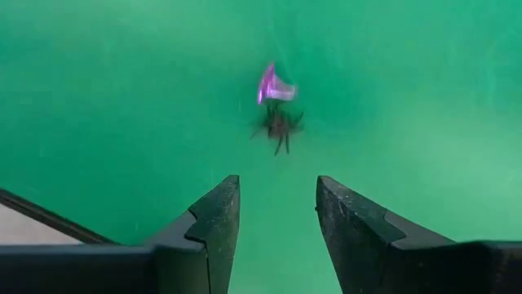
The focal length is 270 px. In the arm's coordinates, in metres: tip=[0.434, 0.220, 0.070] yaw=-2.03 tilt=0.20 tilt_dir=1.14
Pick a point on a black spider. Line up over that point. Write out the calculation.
Black spider: at (280, 124)
Going straight down, the gripper lands at: (296, 140)
Gap right in the image ≈ -0.011 m
Gap up in the image ≈ 0.010 m
Image right, in the arm's axes = (cos(yaw), sin(yaw)) = (cos(-2.03), sin(-2.03)) = (-0.443, -0.896)
Image up, in the arm's axes = (-sin(yaw), cos(yaw)) = (0.896, -0.443)
Move = gap right · image right + gap up · image up = -0.011 · (-0.443, -0.896) + 0.010 · (0.896, -0.443) = (0.014, 0.005) m
Goal = tip + move = (0.434, 0.220) + (0.014, 0.005) = (0.448, 0.225) m
Length of the move = √(0.014² + 0.005²) = 0.015 m
Lined up before moving (within 0.02 m)? 0.015 < 0.02, so yes
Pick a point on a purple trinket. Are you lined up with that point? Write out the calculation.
Purple trinket: at (273, 85)
Going straight down, the gripper lands at: (296, 140)
Gap right in the image ≈ -0.016 m
Gap up in the image ≈ 0.034 m
Image right, in the arm's axes = (cos(yaw), sin(yaw)) = (cos(-2.03), sin(-2.03)) = (-0.443, -0.896)
Image up, in the arm's axes = (-sin(yaw), cos(yaw)) = (0.896, -0.443)
Move = gap right · image right + gap up · image up = -0.016 · (-0.443, -0.896) + 0.034 · (0.896, -0.443) = (0.038, -0.001) m
Goal = tip + move = (0.434, 0.220) + (0.038, -0.001) = (0.472, 0.219) m
Length of the move = √(0.038² + (-0.001)²) = 0.038 m
Lined up (within 0.02 m)? 0.038 ≥ 0.02, so no
